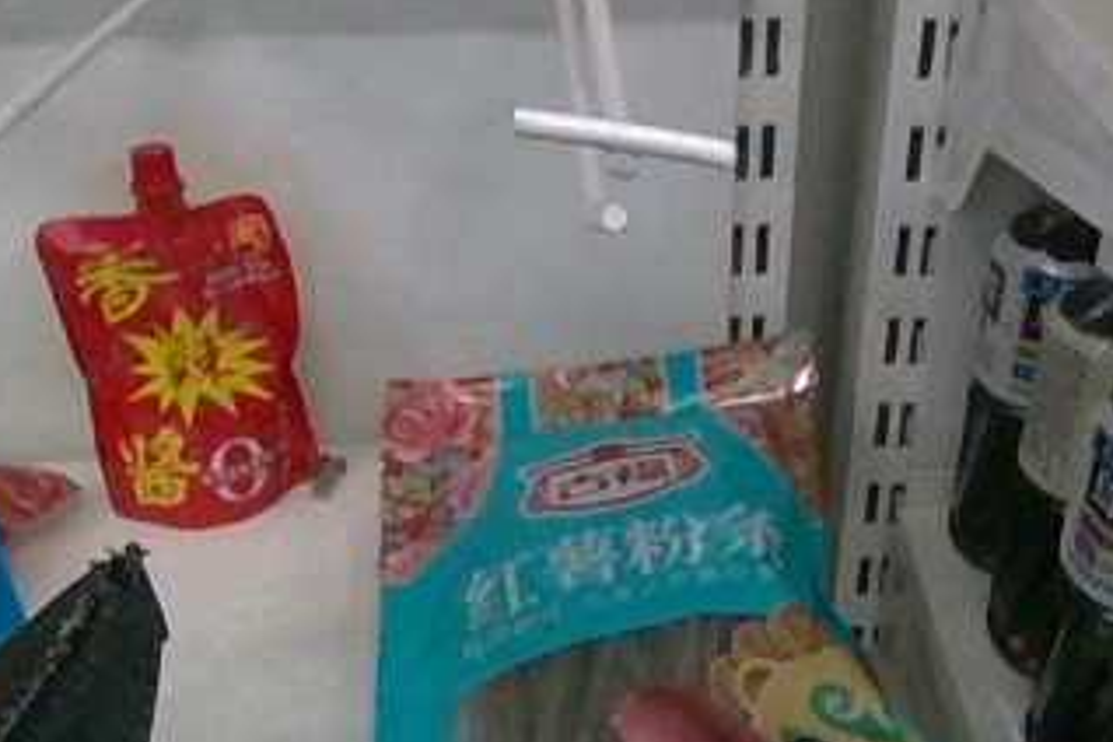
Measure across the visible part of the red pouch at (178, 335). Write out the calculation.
Actual span ≈ 9.4 cm
Opposite edges: (77, 365), (296, 302)
Apparent span = √((296 - 77)² + (365 - 302)²) = 228 px
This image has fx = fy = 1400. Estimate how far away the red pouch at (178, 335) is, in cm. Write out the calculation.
Distance = focal length · actual span / apparent span = 1400 · 9.4 / 228 = 57.7 cm
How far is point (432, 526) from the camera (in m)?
0.59
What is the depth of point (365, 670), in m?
0.54
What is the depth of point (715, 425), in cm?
61.3
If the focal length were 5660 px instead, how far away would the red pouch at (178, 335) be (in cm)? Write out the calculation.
Distance = focal length · actual span / apparent span = 5660 · 9.4 / 228 = 233.4 cm
